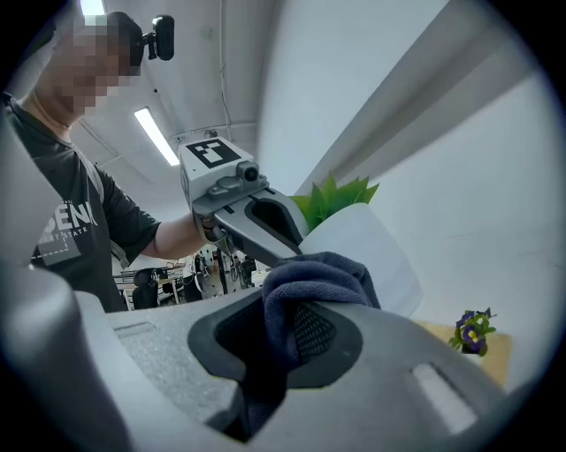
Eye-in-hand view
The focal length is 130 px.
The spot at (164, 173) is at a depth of 227.8 cm.
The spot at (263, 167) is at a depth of 185.9 cm.
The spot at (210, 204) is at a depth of 14.1 cm.
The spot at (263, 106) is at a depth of 125.7 cm.
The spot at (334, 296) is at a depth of 7.3 cm.
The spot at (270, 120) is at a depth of 114.6 cm.
